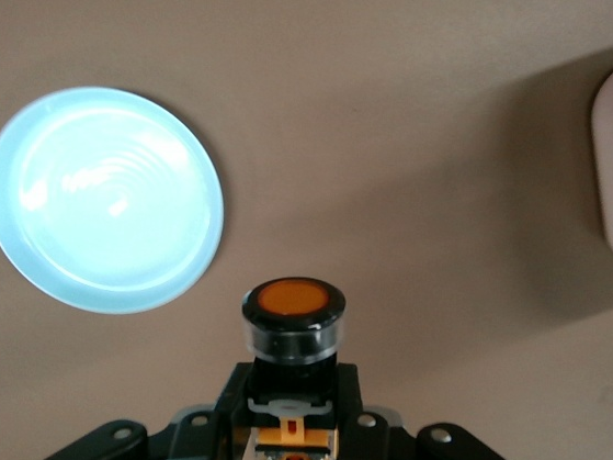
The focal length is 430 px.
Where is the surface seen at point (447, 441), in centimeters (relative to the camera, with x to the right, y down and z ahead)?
(3.6, 5.3, 10.3)

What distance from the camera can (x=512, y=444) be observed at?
46.3 centimetres

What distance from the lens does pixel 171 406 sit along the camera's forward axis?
1.368 feet

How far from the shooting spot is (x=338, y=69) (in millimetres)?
361

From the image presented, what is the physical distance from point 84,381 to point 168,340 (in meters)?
0.089

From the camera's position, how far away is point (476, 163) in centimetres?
38.8

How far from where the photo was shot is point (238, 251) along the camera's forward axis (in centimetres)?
38.8

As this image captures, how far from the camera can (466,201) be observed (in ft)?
1.298

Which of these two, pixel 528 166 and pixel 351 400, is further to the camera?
pixel 528 166

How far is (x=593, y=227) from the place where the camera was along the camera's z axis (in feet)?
1.353

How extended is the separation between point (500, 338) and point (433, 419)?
0.372 feet

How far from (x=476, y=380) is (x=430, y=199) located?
0.674 feet

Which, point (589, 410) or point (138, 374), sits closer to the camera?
point (138, 374)

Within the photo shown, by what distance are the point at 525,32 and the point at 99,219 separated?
1.319 ft

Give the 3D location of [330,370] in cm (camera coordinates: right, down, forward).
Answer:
(0.8, 4.4, 13.2)

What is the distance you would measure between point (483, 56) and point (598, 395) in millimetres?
390

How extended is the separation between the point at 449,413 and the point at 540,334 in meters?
0.128

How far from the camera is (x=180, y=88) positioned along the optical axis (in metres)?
0.354

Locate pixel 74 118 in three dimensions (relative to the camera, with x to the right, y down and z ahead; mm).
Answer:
(-185, -89, 345)

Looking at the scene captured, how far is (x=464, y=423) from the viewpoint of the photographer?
1.480ft

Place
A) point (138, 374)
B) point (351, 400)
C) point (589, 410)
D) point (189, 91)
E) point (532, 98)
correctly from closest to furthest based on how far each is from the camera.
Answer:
1. point (351, 400)
2. point (189, 91)
3. point (532, 98)
4. point (138, 374)
5. point (589, 410)

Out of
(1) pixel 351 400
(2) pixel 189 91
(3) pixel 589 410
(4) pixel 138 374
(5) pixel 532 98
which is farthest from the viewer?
(3) pixel 589 410

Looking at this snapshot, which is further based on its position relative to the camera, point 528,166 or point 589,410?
point 589,410
